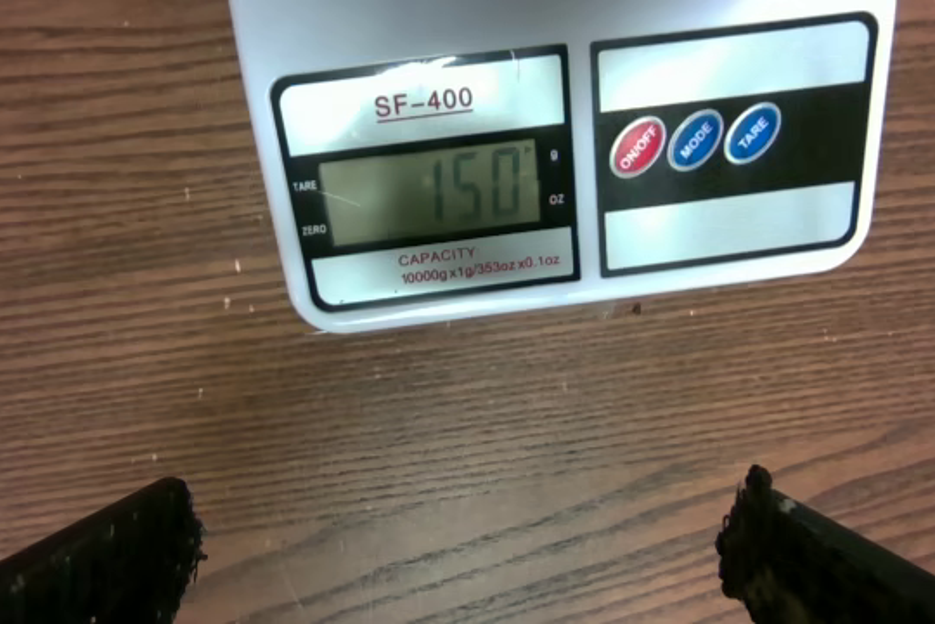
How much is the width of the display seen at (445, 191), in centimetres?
around 1.9 centimetres

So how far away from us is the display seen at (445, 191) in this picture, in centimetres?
around 13.5 centimetres

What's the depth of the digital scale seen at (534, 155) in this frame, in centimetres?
around 13.4 centimetres

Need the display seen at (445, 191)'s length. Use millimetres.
around 51 millimetres

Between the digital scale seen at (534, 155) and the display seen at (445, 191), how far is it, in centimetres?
around 2.3 centimetres

